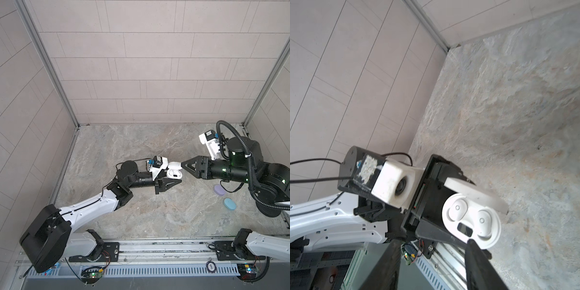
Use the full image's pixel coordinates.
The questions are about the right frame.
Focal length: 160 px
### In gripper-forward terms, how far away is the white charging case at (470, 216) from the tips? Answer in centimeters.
around 5.7 cm

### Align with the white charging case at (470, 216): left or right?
right

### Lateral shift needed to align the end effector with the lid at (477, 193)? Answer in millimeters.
41 mm right

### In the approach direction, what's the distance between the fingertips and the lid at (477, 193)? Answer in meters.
around 0.044 m

